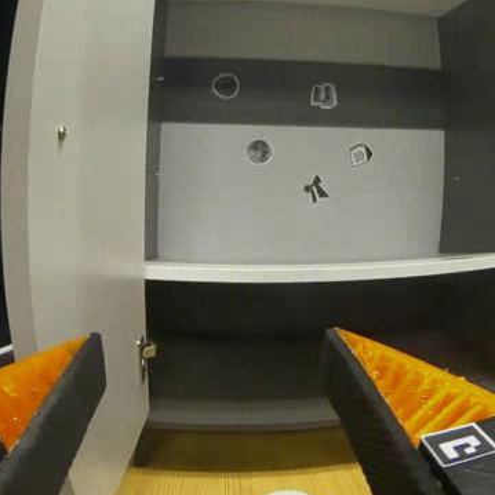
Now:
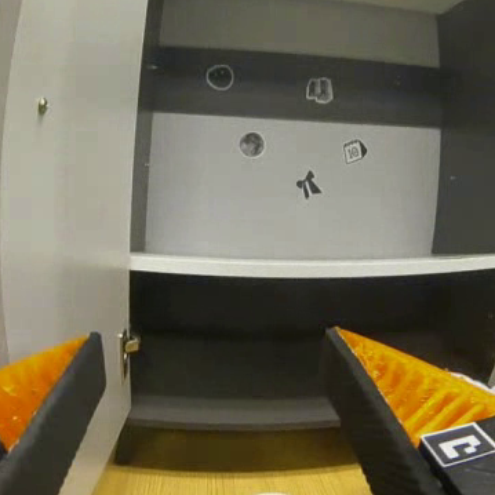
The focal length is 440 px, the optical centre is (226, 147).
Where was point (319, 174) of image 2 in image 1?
[325, 178]
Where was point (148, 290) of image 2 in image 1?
[162, 297]
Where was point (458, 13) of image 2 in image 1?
[457, 15]
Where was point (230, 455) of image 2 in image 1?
[247, 456]
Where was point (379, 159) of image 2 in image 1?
[384, 162]
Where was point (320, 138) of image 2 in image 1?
[325, 143]
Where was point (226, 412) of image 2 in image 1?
[242, 413]
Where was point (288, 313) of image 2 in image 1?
[299, 316]
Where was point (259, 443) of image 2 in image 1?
[275, 443]
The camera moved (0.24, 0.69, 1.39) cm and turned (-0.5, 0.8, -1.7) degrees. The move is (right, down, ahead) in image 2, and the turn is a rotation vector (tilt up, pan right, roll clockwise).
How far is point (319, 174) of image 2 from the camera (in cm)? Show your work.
Same point in image 1: (325, 178)
Lens distortion: too large to triangulate
Estimated depth ≈ 69.9 cm
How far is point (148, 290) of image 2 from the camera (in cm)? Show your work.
Same point in image 1: (162, 297)
Lens distortion: too large to triangulate
Estimated depth ≈ 65.2 cm
